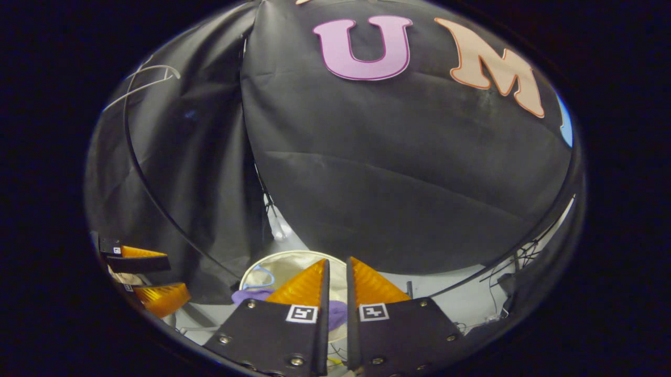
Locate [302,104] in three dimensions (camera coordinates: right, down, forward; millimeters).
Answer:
(-103, -309, 440)

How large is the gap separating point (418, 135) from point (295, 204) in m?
0.551

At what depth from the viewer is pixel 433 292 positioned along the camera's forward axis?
2.109ft

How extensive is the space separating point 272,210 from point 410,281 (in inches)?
34.94

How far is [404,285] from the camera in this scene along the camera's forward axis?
2.431 feet

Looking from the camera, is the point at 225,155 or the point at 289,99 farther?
the point at 225,155

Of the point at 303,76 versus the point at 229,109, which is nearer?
the point at 303,76

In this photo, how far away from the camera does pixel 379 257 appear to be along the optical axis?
2.319 feet

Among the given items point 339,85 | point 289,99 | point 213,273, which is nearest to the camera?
point 339,85

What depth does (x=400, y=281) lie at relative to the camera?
76.9 centimetres

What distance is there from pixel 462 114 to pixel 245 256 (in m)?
1.038

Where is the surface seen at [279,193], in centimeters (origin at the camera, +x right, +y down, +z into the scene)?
(-24.6, 0.2, 69.6)

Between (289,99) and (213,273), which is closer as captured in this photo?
(289,99)

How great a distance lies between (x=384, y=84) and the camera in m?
0.327

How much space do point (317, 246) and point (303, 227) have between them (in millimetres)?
156

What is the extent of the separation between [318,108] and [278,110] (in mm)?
151

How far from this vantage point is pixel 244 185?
607mm

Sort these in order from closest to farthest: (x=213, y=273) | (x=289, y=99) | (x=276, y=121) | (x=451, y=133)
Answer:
1. (x=451, y=133)
2. (x=289, y=99)
3. (x=276, y=121)
4. (x=213, y=273)

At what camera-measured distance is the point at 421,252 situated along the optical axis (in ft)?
1.951

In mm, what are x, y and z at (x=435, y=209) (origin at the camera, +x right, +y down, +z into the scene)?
(318, 61, 464)

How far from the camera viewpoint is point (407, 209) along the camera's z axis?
509 mm

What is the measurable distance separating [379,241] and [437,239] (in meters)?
0.238

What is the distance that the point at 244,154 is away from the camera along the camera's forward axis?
22.84 inches
